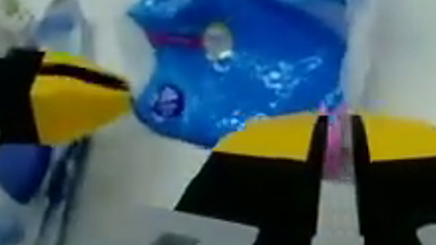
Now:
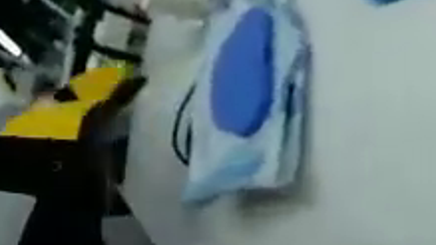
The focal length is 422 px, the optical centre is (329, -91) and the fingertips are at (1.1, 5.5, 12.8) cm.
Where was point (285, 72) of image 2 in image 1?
[60, 156]
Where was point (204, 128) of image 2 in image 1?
out of view
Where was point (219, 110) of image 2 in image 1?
out of view
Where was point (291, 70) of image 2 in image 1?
[65, 157]
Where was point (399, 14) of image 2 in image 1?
[170, 153]
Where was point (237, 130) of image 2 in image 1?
[9, 191]
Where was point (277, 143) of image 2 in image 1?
[37, 225]
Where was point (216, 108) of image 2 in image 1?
out of view
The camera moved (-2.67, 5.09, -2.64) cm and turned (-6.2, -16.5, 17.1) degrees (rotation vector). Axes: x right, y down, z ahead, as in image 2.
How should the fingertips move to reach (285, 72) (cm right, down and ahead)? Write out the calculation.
Same point in image 1: (60, 156)
Lens distortion: too large to triangulate
Depth by eye ≈ 26.0 cm
Right of the camera ≈ -2.8 cm
Down from the camera ≈ 10.6 cm
From the fingertips = (right, down, depth) - fingertips = (-2.8, 10.6, 26.0) - (1.1, 5.5, 12.8) = (-3.9, 5.1, 13.2) cm
Would closing now pinch that exact spot? no
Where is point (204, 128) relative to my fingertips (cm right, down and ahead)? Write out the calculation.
Same point in image 1: out of view, so can't triangulate
Depth by eye ≈ 28.2 cm
Right of the camera ≈ -9.6 cm
Down from the camera ≈ 16.8 cm
From the fingertips = (right, down, depth) - fingertips = (-9.6, 16.8, 28.2) - (1.1, 5.5, 12.8) = (-10.7, 11.3, 15.4) cm
Would closing now pinch that exact spot? no
